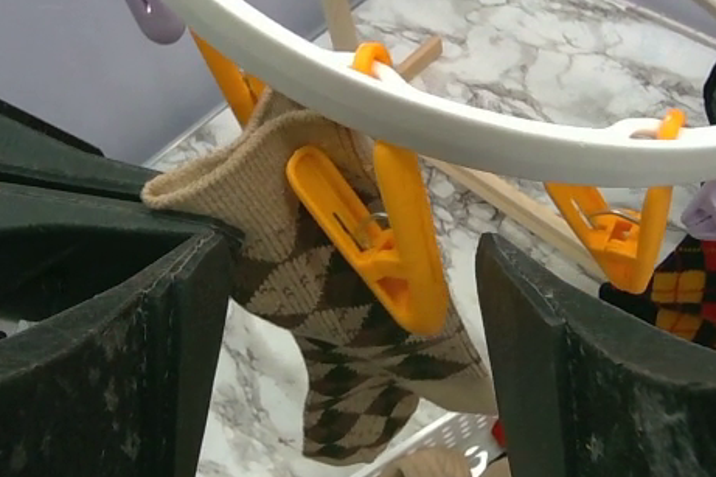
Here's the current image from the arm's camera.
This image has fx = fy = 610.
**Is the orange clip at 396,257 positioned to the left or right of the gripper in this frame? Answer in JSON.**
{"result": "right"}

**How far do the arm's fingertips sit from the white basket at 463,432 in cm? Answer in JSON.**
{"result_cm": 38.4}

**How far left or right should I steer the arm to line up with the sock at 370,367 in cm? Answer in JSON. Positive means right.**
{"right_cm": 0.5}

